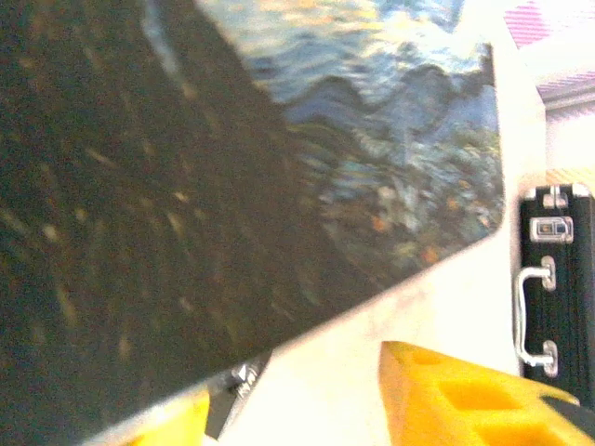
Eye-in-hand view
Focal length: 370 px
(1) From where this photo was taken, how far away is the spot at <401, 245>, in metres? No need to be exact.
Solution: 0.07 metres
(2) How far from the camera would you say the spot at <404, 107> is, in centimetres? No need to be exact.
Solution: 7 centimetres
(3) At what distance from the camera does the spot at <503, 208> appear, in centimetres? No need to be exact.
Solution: 12 centimetres
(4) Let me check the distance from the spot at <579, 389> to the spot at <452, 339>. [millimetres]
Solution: 230 millimetres
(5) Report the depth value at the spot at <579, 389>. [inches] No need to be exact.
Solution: 15 inches
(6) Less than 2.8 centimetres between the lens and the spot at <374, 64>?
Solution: no
